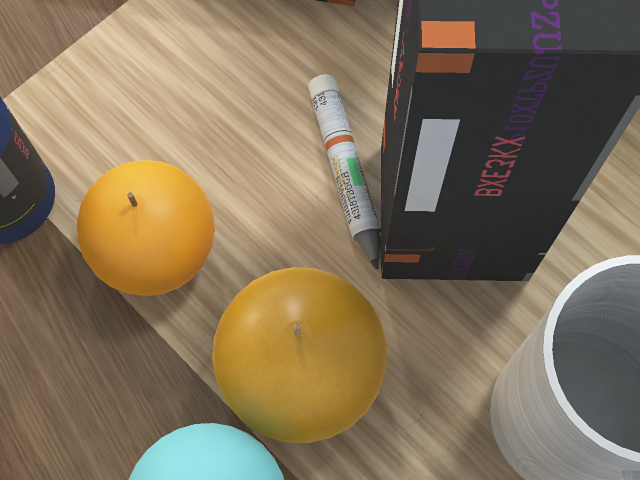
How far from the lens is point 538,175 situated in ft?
1.116

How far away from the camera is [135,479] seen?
372 millimetres

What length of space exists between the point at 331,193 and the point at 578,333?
5.30 inches

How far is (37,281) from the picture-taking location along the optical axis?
1.498ft

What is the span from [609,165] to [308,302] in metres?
0.185

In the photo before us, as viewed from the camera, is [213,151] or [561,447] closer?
[561,447]

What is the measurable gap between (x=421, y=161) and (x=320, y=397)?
105 mm

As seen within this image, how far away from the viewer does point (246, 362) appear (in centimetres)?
37.8

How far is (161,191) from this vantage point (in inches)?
16.22

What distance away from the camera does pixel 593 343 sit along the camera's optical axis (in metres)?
0.435

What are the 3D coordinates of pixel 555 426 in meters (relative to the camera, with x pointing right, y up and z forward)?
(0.083, -0.065, 0.335)

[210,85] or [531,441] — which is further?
[210,85]

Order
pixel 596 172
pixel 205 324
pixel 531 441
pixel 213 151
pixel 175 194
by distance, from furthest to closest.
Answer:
pixel 213 151 > pixel 205 324 > pixel 175 194 > pixel 531 441 > pixel 596 172

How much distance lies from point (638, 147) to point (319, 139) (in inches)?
6.28

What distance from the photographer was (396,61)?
0.365 m

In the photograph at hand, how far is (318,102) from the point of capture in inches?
18.68

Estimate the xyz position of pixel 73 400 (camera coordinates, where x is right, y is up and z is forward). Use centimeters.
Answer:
(-11.2, -7.3, 43.6)
